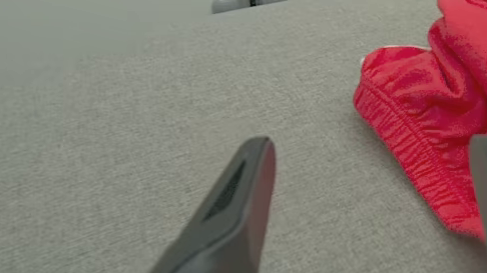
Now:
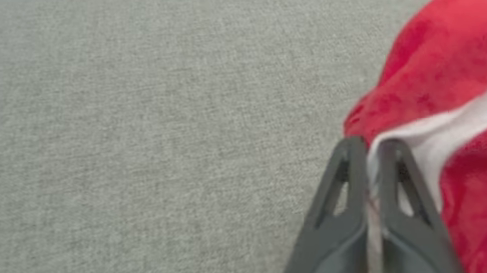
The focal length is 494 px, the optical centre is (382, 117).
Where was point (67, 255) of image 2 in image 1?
[12, 232]
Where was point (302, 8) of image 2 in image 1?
[188, 51]
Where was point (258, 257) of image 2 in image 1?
[142, 215]
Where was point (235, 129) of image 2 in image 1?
[130, 141]
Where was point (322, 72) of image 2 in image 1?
[197, 94]
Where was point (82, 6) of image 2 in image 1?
[14, 74]
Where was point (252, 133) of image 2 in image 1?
[141, 142]
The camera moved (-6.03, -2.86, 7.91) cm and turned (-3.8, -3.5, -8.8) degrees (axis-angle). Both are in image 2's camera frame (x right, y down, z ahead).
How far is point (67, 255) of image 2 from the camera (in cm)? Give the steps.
Same point in image 1: (12, 232)
Lens distortion: too large to triangulate
Depth by eye ≈ 14.0 cm
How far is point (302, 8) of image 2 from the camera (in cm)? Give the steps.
Same point in image 1: (188, 51)
Lens distortion: small
Corrected for the turn = (188, 51) rotated by (3.8, 3.5, 8.8) degrees = (234, -7)
Disparity in x = 234 − 302 = -68 px
Pixels from centre = 234 − 382 = -148 px
Depth = (focal length × move right − pixels from centre × move ahead) ÷ disparity = (494 × (-6.03) − (-148) × 7.91) ÷ (-68) = (-2978.82 − (-1170.68)) ÷ (-68) = -1808.14 ÷ (-68) = 26.6 cm
